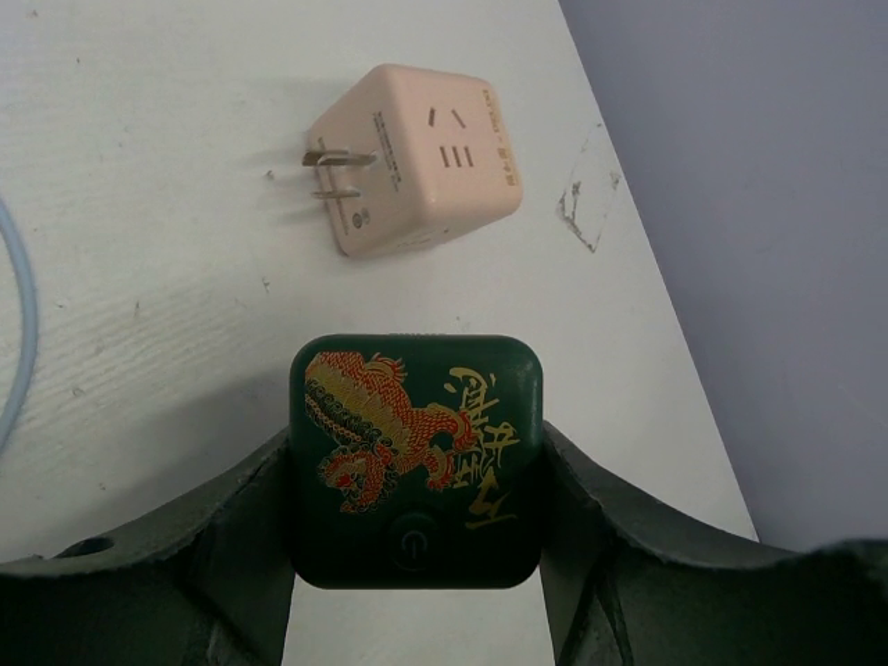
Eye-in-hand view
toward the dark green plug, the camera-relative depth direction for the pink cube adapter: closer
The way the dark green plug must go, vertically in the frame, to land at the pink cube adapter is up.
